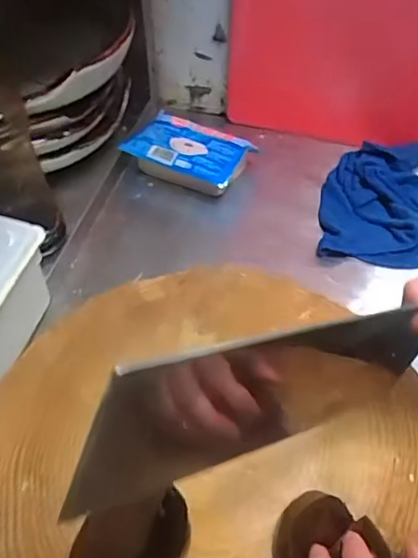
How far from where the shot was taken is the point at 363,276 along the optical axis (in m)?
0.656

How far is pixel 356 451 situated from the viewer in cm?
39.6

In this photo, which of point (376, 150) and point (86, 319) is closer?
point (86, 319)

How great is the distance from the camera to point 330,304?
1.602 feet

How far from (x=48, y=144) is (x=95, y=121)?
68mm

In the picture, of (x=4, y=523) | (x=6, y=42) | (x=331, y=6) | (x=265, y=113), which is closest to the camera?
(x=4, y=523)

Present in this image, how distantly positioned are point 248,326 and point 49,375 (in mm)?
171

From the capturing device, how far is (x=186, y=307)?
1.589ft

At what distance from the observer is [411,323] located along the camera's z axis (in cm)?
29.7

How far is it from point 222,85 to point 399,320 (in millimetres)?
600

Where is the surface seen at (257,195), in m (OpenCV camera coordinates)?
(0.067, -0.112, 0.725)

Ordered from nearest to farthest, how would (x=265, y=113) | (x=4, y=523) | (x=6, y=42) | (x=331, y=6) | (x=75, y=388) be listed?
(x=4, y=523) → (x=75, y=388) → (x=6, y=42) → (x=331, y=6) → (x=265, y=113)

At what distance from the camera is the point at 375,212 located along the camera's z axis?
0.691 metres

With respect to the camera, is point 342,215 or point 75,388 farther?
point 342,215

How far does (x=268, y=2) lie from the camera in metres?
0.951

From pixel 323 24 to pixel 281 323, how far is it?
2.419 ft

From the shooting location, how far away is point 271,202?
2.339 feet

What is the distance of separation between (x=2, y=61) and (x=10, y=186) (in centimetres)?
18.6

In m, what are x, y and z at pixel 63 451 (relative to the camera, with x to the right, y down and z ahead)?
(-0.106, 0.126, 0.397)

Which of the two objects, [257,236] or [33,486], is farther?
[257,236]

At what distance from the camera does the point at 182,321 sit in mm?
475

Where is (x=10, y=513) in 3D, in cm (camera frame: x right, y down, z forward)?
(-13.3, 15.7, 36.5)

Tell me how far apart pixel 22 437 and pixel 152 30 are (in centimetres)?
58.3
